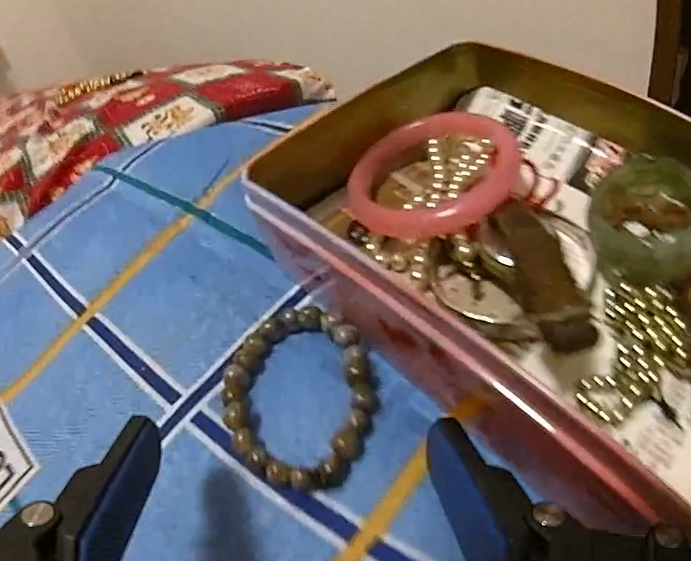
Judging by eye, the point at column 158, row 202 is 231 millimeters from the camera.
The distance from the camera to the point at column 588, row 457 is 85 millimeters.
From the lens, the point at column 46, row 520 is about 60 millimeters away.
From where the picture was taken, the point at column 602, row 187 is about 166 millimeters away.
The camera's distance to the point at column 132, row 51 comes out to 1640 millimeters.
